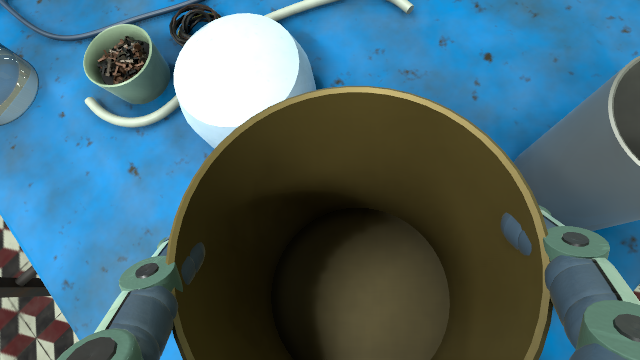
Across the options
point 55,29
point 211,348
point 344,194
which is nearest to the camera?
point 211,348

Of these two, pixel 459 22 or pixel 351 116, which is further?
pixel 459 22

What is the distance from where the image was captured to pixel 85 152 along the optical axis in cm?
30.1

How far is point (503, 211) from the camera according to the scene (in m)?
0.087

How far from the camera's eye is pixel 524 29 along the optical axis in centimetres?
28.6

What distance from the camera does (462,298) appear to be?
0.130 m

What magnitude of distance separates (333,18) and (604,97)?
0.215 m

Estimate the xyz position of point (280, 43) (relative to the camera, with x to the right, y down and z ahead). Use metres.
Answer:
(-0.026, -0.091, 0.243)

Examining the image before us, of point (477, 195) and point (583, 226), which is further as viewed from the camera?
point (583, 226)

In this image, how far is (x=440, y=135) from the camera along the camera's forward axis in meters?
0.094

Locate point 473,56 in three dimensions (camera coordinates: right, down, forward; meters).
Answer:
(0.120, -0.096, 0.285)

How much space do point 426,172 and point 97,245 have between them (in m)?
0.265

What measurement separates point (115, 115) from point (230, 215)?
247mm

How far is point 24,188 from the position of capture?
0.980ft

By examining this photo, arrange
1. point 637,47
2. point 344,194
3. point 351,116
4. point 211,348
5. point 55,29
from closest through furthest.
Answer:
1. point 211,348
2. point 351,116
3. point 344,194
4. point 637,47
5. point 55,29

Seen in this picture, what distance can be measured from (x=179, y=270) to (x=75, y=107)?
1.004ft

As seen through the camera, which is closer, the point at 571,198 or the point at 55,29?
the point at 571,198

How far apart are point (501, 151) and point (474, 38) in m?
0.248

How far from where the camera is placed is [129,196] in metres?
0.286

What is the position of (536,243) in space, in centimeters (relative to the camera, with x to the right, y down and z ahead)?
(4.4, 1.3, 7.4)

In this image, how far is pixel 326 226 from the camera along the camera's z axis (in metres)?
0.170

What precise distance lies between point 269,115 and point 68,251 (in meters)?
0.268

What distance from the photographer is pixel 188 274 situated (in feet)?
0.275
